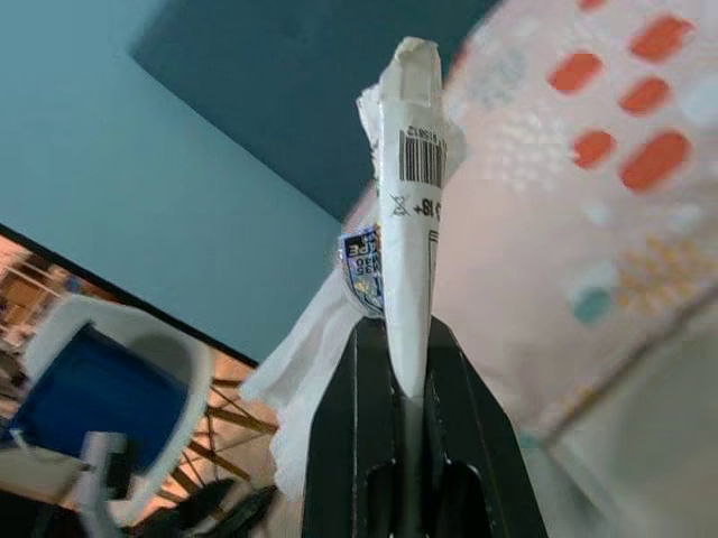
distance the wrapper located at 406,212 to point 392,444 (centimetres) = 4
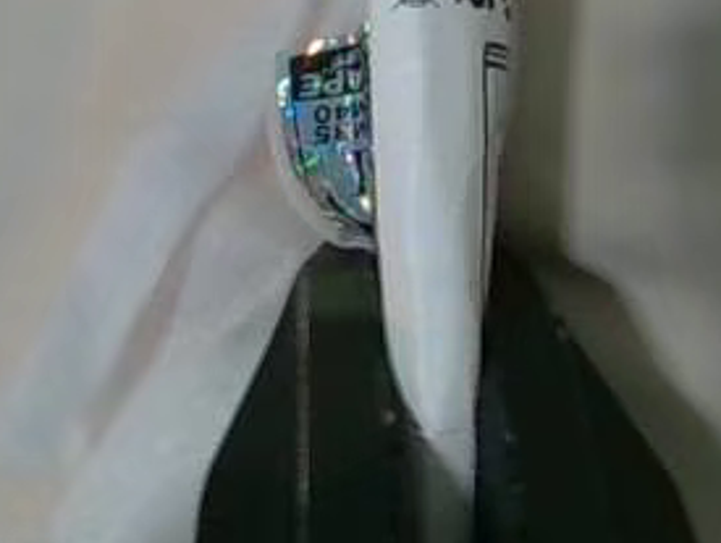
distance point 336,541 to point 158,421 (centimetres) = 5
